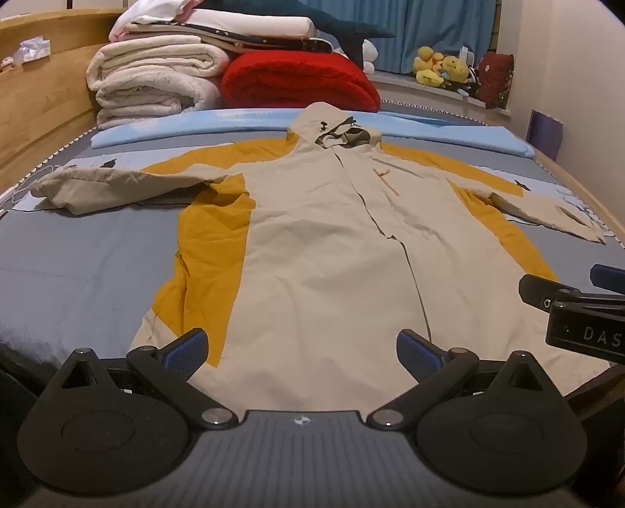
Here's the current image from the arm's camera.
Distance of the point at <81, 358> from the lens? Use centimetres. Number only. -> 7.0
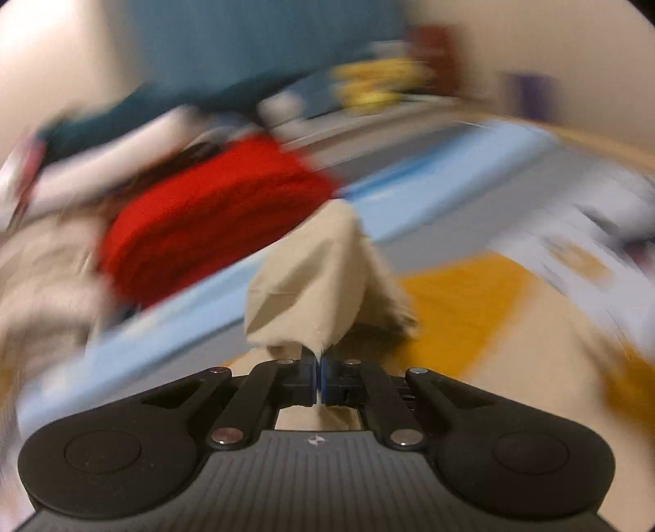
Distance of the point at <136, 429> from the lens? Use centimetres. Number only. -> 5.5
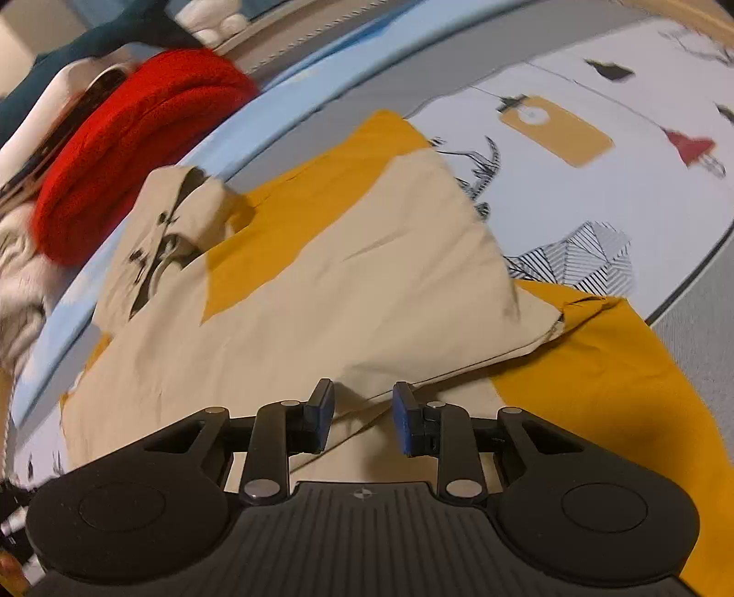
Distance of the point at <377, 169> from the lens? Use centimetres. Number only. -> 27.4
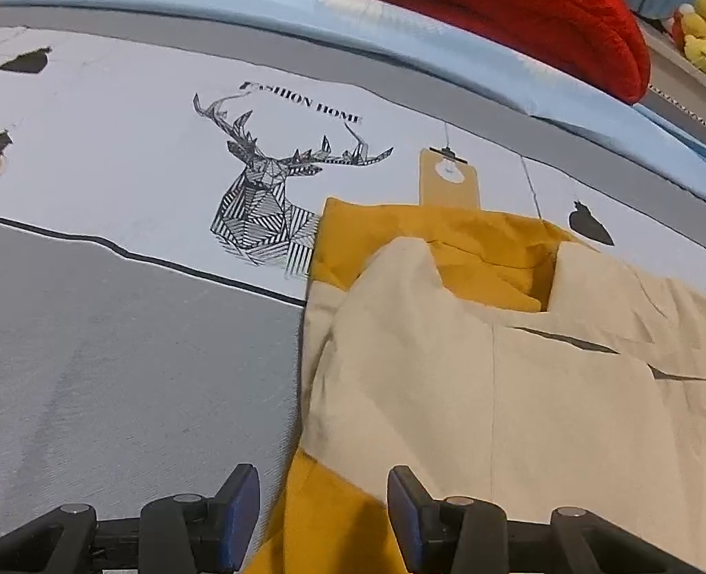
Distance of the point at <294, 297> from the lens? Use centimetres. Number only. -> 31.6
